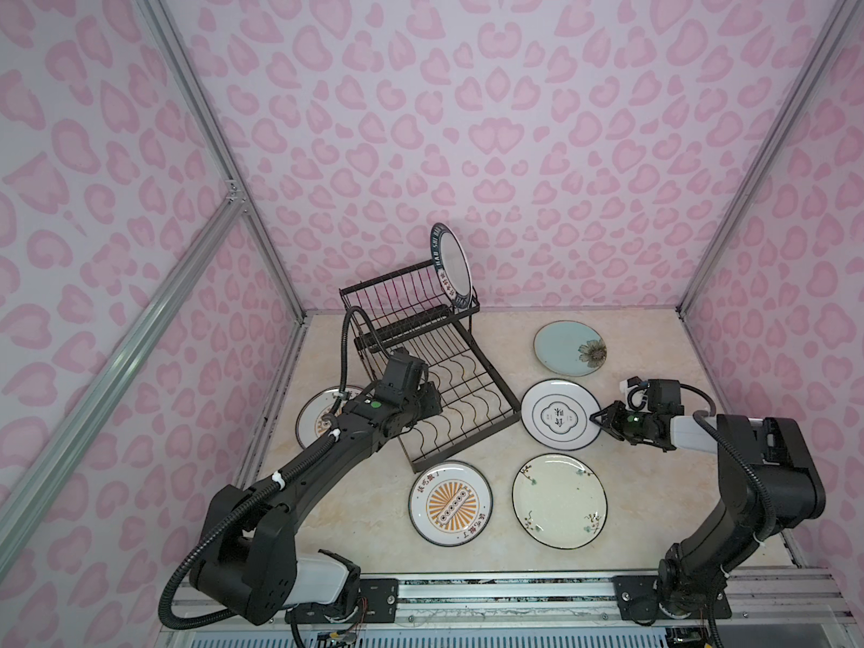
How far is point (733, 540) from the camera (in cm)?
55.0
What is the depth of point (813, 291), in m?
0.823
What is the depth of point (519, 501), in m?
0.851
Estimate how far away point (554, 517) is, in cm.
84.2
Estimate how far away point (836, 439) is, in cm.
76.7
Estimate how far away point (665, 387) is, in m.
0.801
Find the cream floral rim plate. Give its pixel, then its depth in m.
(559, 501), 0.862 m
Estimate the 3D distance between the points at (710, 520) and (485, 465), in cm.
46.1
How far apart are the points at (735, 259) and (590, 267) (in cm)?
36.0
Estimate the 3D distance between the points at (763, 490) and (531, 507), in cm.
47.2
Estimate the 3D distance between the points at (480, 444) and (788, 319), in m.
0.733
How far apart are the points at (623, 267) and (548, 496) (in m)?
0.675
